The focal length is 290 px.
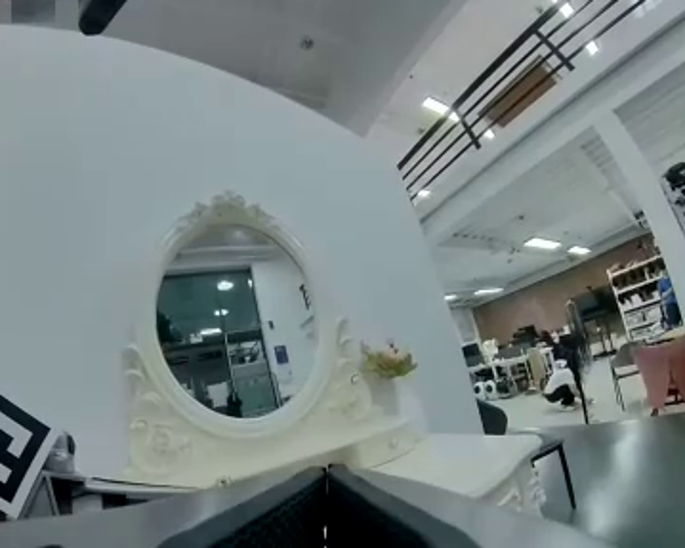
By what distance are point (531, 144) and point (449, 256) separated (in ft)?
6.703

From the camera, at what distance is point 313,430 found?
2.227ft

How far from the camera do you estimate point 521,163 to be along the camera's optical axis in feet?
7.996

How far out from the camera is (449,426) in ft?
2.984

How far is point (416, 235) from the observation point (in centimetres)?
128.8

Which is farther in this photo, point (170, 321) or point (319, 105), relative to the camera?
point (319, 105)

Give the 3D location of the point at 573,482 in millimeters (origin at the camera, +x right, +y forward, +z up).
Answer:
(1519, 1275, -1248)

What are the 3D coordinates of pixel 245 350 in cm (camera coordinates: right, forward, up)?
(-26.3, 73.2, -20.2)

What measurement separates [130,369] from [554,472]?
8.058 feet

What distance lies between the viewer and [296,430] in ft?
2.162

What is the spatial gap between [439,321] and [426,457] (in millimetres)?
613

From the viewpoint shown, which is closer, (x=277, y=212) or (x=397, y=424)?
(x=397, y=424)

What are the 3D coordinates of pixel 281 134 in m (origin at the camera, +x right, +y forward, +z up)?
(-0.242, 1.142, 0.575)

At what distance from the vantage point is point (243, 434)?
59.7cm

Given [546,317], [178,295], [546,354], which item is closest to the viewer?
[178,295]

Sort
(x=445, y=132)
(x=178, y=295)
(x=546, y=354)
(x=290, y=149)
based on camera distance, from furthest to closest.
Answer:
(x=546, y=354) → (x=445, y=132) → (x=290, y=149) → (x=178, y=295)

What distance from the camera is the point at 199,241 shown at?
0.790 meters

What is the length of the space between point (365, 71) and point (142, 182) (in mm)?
4358

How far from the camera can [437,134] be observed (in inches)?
145.09

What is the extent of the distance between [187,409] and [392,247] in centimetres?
90.4

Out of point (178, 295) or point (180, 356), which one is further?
point (178, 295)

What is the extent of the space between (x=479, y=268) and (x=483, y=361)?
5.031 ft

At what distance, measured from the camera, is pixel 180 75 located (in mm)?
1070
